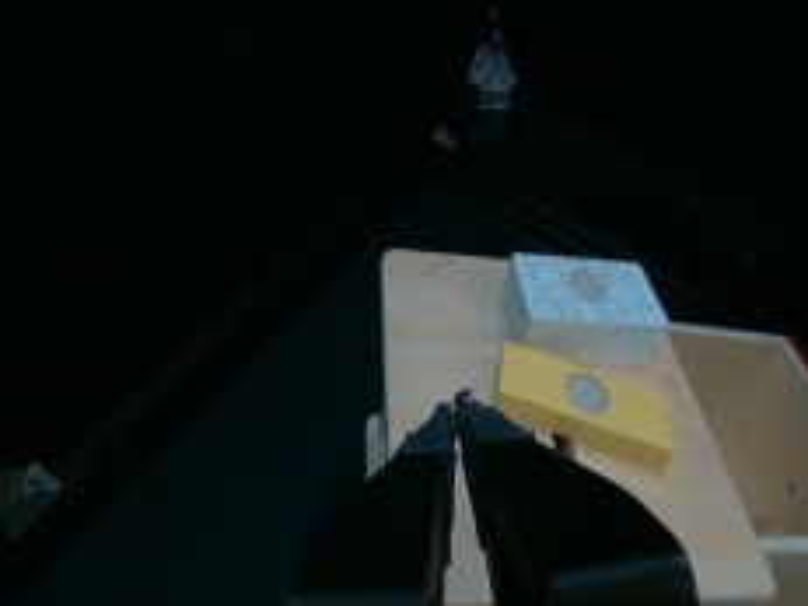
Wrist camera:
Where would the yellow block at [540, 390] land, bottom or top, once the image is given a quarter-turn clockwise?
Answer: bottom
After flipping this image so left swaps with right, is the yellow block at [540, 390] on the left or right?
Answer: left
